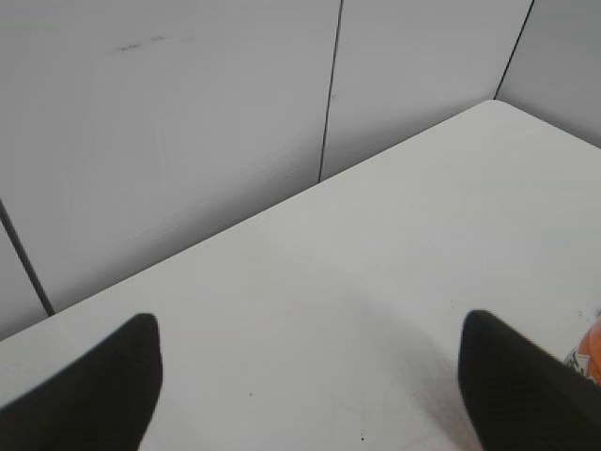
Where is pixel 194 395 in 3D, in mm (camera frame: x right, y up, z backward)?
(-92, -161, -404)

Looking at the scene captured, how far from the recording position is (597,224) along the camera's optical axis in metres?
0.60

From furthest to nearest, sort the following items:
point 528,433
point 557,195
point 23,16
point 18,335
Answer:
point 557,195, point 18,335, point 23,16, point 528,433

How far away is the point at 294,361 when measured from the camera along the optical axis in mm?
433

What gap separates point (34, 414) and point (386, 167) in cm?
62.1

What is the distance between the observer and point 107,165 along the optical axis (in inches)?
17.47

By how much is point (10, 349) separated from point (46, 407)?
1.406 feet

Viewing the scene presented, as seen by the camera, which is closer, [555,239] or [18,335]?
[18,335]

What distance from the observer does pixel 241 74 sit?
48.0 cm

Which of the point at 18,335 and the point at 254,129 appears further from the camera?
the point at 254,129

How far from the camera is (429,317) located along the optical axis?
47.7cm

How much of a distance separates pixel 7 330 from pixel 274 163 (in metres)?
0.34

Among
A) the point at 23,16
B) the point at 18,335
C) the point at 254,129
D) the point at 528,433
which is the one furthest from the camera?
the point at 254,129

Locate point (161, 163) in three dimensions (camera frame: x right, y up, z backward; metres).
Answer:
(-0.145, 0.048, -0.481)

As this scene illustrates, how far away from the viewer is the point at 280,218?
22.60 inches

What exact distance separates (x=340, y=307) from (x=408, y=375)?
93 millimetres

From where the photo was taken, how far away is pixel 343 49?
0.55 m

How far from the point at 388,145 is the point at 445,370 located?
1.276 feet

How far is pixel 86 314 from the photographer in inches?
18.08

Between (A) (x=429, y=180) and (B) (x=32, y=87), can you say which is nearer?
(B) (x=32, y=87)

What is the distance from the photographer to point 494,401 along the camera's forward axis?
97 mm

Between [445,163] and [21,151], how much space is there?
536 mm

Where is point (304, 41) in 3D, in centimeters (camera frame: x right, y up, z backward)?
(0.4, 18.4, -50.8)
